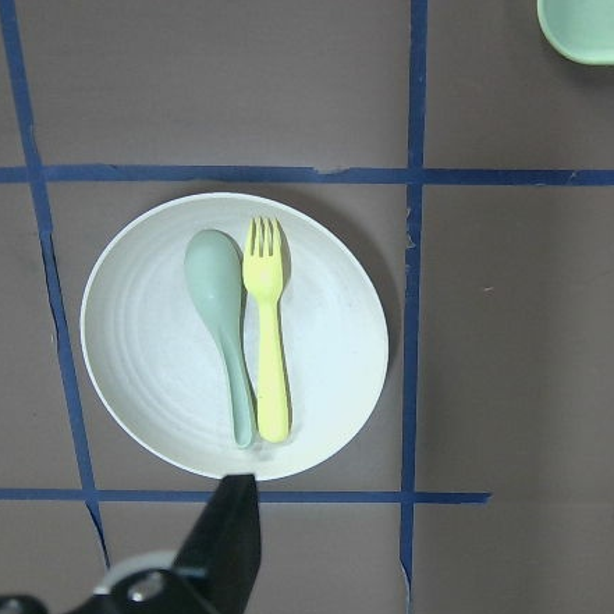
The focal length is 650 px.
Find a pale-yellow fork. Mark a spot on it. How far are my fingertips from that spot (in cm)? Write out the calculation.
Where the fingertips would meet: pixel (452, 487), depth ≈ 15.9 cm
Pale-yellow fork: pixel (270, 344), depth ≈ 43.1 cm
Forward = object depth - fingertip depth = 43.1 - 15.9 = 27.2 cm
Right of the fingertips ≈ -10.1 cm
Down from the fingertips ≈ -2.8 cm
Total distance = √(forward² + right² + down²) = √(27.2² + (-10.1)² + (-2.8)²) = 29.1 cm
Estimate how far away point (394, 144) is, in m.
0.401
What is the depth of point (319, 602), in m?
0.521
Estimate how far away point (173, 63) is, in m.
0.385
